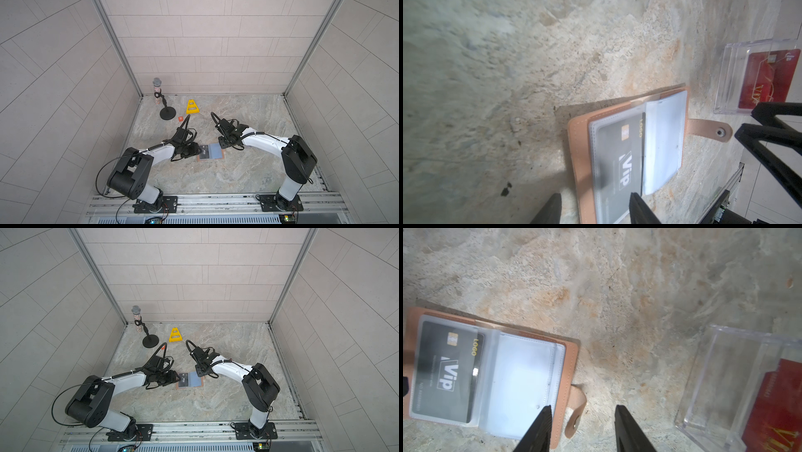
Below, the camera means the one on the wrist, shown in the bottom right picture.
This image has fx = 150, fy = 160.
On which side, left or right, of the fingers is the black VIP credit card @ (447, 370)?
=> Left.
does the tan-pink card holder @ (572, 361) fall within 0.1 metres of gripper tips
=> Yep.
